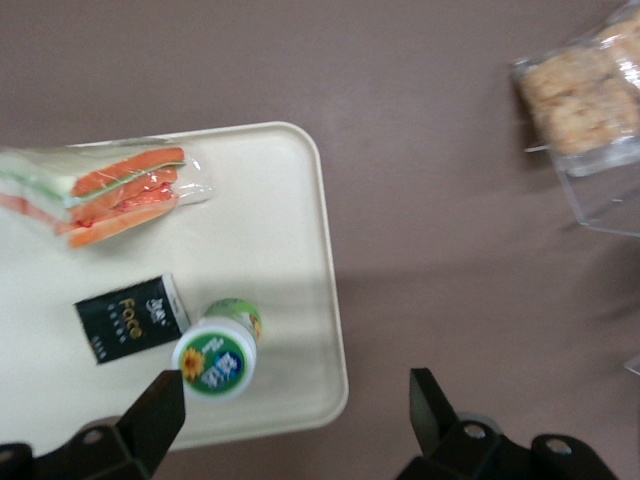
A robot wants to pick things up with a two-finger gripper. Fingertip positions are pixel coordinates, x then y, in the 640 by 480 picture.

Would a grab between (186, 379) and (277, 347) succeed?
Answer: Yes

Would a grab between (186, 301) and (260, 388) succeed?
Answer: Yes

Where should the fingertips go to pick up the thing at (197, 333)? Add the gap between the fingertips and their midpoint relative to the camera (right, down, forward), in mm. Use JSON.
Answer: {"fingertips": [[175, 323], [269, 366]], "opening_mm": 76, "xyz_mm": [-74, 77, 282]}

